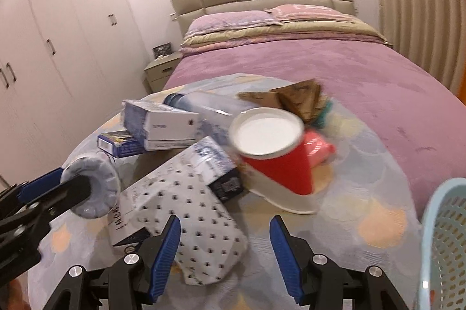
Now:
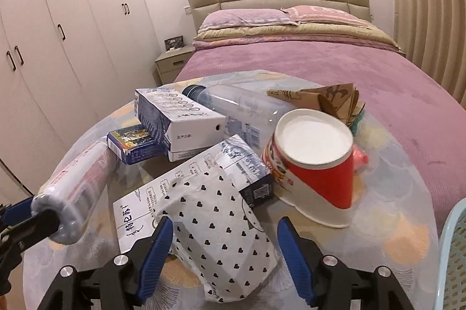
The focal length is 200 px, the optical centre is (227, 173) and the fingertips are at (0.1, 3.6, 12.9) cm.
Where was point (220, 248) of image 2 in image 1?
[195, 235]
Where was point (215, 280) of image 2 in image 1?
[193, 264]
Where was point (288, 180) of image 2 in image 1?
[249, 172]
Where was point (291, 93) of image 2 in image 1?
[255, 94]
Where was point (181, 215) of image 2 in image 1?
[159, 208]
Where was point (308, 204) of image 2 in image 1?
[272, 193]
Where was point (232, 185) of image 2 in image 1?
[200, 180]
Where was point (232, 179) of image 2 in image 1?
[202, 175]
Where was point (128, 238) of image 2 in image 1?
[117, 232]
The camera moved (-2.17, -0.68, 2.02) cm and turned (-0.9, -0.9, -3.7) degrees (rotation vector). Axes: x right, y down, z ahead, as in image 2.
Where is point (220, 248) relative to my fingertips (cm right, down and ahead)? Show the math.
Same point in image 1: (195, 235)
Lens distortion: too large to triangulate
Estimated depth ≈ 11.5 cm
Right of the camera ≈ -0.4 cm
Down from the camera ≈ 4.6 cm
Offset = (right, down, depth) − fingertips = (-0.4, 4.6, 11.5) − (0.1, 3.6, 12.9) = (-0.5, 1.0, -1.4) cm
Between the fingers? yes
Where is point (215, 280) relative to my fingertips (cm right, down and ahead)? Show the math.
Same point in image 1: (193, 264)
Lens distortion: too large to triangulate
Estimated depth ≈ 11.5 cm
Right of the camera ≈ -0.8 cm
Down from the camera ≈ 6.9 cm
Offset = (right, down, depth) − fingertips = (-0.8, 6.9, 11.5) − (0.1, 3.6, 12.9) = (-0.9, 3.3, -1.4) cm
Between the fingers? no
